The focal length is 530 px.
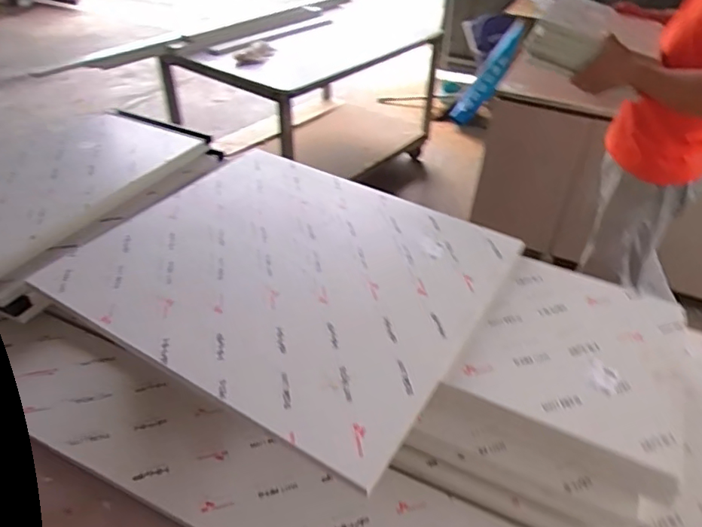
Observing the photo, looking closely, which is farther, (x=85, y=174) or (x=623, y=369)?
(x=85, y=174)

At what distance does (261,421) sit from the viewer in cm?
61.9

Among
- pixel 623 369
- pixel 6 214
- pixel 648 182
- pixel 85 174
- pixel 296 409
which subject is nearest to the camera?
pixel 296 409

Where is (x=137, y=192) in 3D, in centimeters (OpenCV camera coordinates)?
(-40.9, -13.6, 100.7)

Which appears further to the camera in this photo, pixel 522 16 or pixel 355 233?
pixel 522 16

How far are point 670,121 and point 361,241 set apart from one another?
2.658 ft

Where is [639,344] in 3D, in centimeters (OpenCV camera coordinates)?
(41.7, 11.7, 75.9)

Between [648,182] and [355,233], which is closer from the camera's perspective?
[355,233]

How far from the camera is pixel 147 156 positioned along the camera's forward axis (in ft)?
3.414

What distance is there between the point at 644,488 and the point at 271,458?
18.91 inches

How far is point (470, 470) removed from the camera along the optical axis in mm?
696

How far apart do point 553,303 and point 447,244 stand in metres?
0.193

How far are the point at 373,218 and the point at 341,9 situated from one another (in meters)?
1.402

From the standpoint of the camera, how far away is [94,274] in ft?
2.530

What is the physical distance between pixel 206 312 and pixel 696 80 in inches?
42.09

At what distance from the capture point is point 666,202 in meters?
1.316

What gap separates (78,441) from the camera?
745mm

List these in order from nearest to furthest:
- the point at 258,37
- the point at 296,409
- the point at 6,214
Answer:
the point at 296,409, the point at 6,214, the point at 258,37

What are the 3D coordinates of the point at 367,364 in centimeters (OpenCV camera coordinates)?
(2.2, 13.2, 69.1)

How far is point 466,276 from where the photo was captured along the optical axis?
2.714ft

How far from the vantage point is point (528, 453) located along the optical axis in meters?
0.671

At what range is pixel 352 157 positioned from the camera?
7.386 ft

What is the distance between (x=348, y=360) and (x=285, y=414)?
0.369 ft
